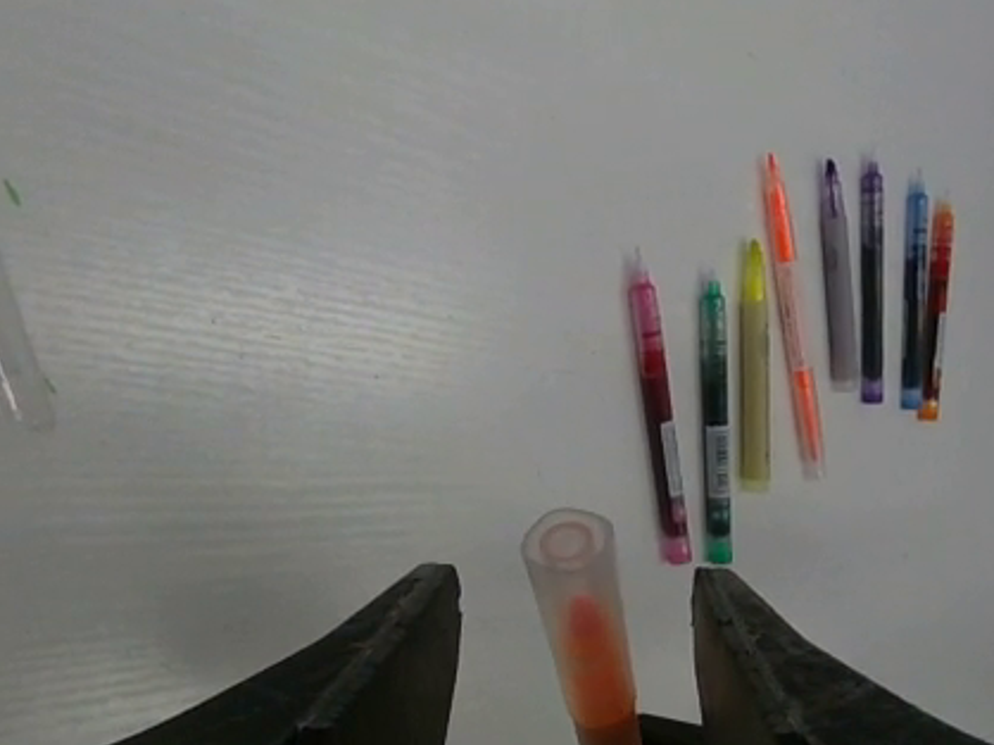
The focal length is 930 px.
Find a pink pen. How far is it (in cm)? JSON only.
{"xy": [643, 298], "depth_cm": 34.0}
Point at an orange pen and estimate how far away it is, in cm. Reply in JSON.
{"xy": [781, 234], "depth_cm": 39.4}
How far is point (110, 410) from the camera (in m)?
0.223
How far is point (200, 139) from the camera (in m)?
0.232
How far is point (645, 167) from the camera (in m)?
0.340
